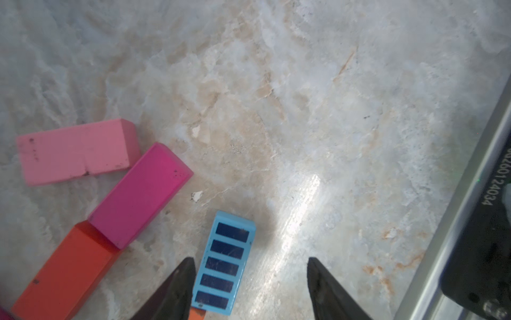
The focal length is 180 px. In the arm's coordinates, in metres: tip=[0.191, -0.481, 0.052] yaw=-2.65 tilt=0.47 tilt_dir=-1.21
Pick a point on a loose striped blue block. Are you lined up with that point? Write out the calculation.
Loose striped blue block: at (223, 263)
Spot straight below the gripper: (249, 243)
Offset right in the image: about -0.016 m
Offset up in the image: about -0.012 m
Image right, in the arm's axes = (cos(yaw), sin(yaw)) = (cos(-2.65), sin(-2.65)) = (-0.882, -0.472)
Image up, in the arm's axes = (-sin(yaw), cos(yaw)) = (0.472, -0.882)
Move = offset right * image right + offset up * image up = -0.016 * (-0.882, -0.472) + (-0.012) * (0.472, -0.882) = (0.008, 0.018) m
New position = tip + move = (0.191, -0.481) + (0.008, 0.018) = (0.199, -0.463) m
Length of the move = sqrt(0.008^2 + 0.018^2) = 0.01970 m
Lined up (within 0.02 m)? 0.01970 < 0.02, so yes
